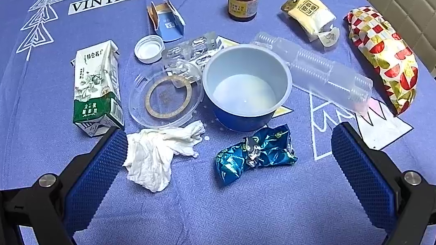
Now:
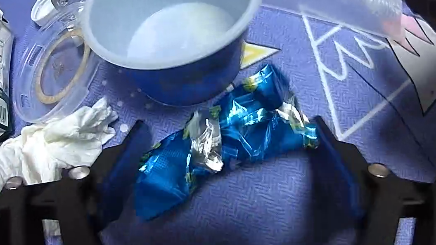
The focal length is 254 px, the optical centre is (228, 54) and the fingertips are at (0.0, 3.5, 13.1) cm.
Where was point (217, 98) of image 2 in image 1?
[257, 130]
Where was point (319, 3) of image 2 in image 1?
[320, 87]
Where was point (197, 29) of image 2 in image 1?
[252, 92]
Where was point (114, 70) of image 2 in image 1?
[201, 106]
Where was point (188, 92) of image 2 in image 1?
[246, 126]
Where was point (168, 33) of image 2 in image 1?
[235, 90]
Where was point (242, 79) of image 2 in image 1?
[271, 123]
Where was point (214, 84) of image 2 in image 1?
[258, 124]
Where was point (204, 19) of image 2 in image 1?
[256, 87]
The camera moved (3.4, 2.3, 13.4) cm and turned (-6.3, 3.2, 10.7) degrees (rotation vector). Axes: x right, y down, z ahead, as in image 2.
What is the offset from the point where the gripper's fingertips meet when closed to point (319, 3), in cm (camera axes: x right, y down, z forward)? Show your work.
Same point in image 1: (320, 87)
Lens distortion: too large to triangulate
Depth by eye ≈ 16.0 cm
Right of the camera ≈ 6.1 cm
Down from the camera ≈ -3.4 cm
From the fingertips = (right, down, depth) − fingertips = (6.1, -3.4, 16.0) − (0.0, 3.5, 13.1) = (6.1, -6.9, 2.9) cm
If I closed now, would that point be between the fingertips? no
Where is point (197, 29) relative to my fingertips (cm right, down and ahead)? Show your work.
Same point in image 1: (252, 92)
Lens distortion: small
With the camera's turn undone = (252, 92) rotated by (6.3, -3.2, -10.7) degrees = (242, 60)
Disparity in x = 242 − 197 = 45 px
Pixels from centre = 242 − 228 = 14 px
Depth = (focal length × move right − pixels from centre × move ahead) / disparity = (254 × 3.4 − 14 × 13.4) / 45 = (863.6 − 187.6) / 45 = 676 / 45 = 15.0 cm
Right of the camera = (x − centre x) × depth / focal length = (197 − 228) × 15.0 / 254 = -1.8 cm
Down from the camera = (y − centre y) × depth / focal length = (29 − 54) × 15.0 / 254 = -1.5 cm
From the fingertips = (right, down, depth) − fingertips = (-1.8, -1.5, 15.0) − (0.0, 3.5, 13.1) = (-1.8, -5.0, 1.9) cm
If I closed now, would that point be between the fingertips? no
